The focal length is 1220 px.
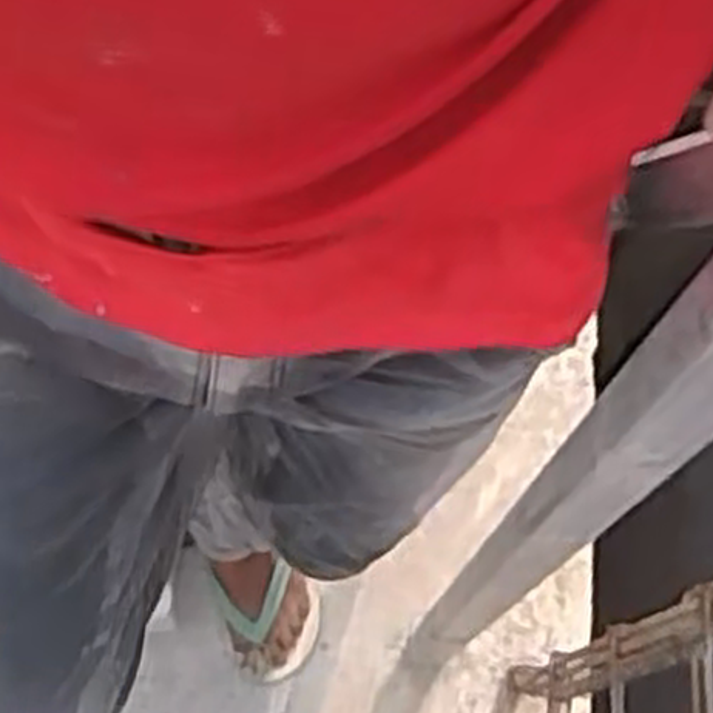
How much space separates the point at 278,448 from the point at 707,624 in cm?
29.4

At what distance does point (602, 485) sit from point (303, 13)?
0.354 metres

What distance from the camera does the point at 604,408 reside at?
23.16 inches

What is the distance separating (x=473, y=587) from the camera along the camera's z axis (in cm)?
95.8

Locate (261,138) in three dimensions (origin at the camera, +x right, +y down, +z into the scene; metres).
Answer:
(-0.030, -0.067, 0.387)

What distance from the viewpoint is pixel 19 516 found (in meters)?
0.634

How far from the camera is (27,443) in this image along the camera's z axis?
24.32 inches

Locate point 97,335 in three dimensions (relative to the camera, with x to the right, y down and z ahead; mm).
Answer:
(-119, -9, 555)

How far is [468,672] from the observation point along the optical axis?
1329 mm

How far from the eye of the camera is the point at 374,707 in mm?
1303

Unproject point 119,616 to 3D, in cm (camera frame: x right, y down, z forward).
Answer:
(-14.0, 15.4, 70.2)

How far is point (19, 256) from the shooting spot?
0.522 m

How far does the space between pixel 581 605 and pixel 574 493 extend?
0.735 meters

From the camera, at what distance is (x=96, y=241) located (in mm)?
483

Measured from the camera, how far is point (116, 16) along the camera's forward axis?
1.111ft
